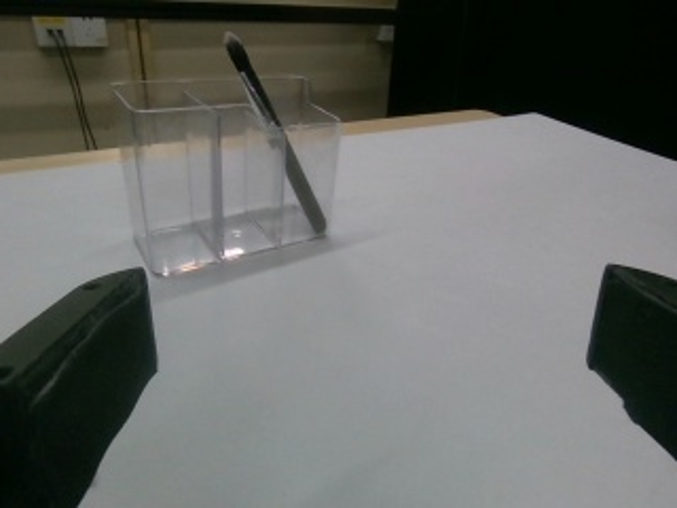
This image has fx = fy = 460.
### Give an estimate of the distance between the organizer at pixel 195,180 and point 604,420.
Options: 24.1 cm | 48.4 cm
24.1 cm

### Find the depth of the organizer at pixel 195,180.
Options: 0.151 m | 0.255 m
0.255 m

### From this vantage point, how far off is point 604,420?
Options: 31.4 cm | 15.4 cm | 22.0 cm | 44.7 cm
22.0 cm

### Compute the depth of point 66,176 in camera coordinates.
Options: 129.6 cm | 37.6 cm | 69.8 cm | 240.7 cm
37.6 cm

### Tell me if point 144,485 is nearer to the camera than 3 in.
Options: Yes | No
No

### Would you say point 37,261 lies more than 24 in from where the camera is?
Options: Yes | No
No

